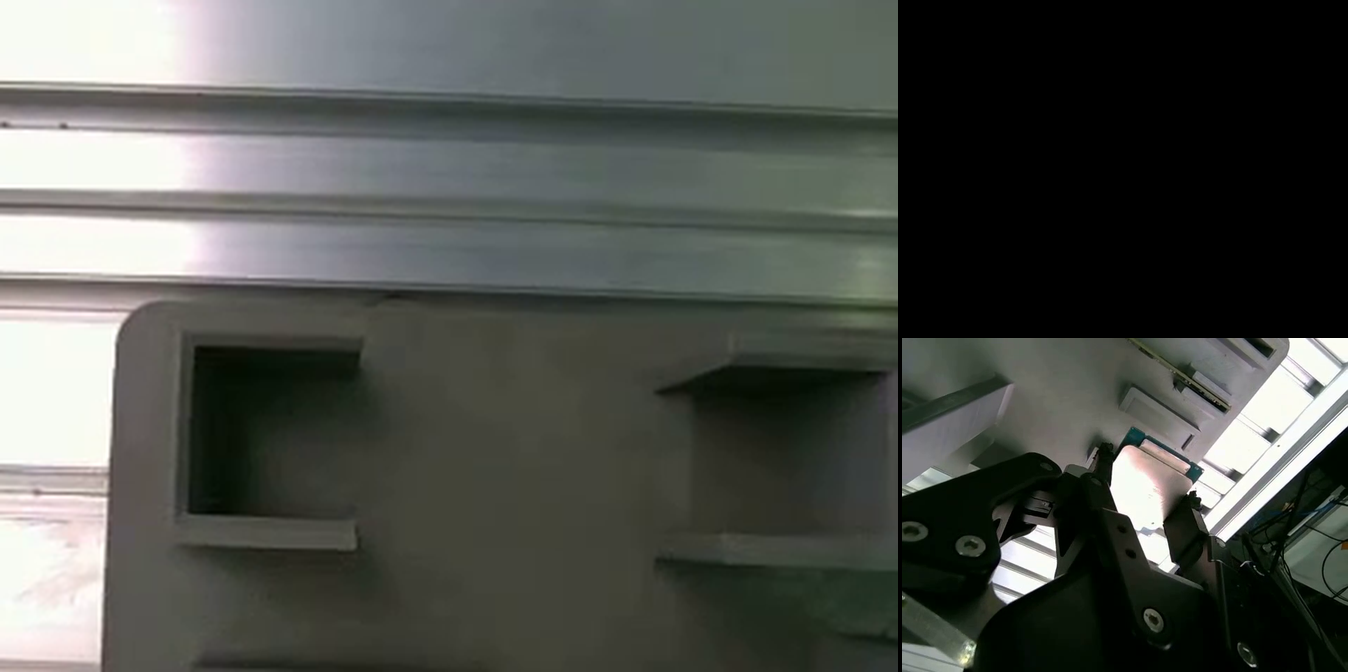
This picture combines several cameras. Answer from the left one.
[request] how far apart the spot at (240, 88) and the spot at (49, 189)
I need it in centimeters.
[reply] About 4.5cm.
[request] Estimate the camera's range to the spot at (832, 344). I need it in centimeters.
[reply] Around 19.9cm.
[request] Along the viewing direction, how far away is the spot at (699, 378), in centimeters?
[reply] Approximately 21.2cm.
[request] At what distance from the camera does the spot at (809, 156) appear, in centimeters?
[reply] About 25.2cm from the camera.
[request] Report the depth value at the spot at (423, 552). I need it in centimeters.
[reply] It's 22.0cm away.
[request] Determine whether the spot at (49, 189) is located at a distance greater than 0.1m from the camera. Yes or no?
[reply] yes
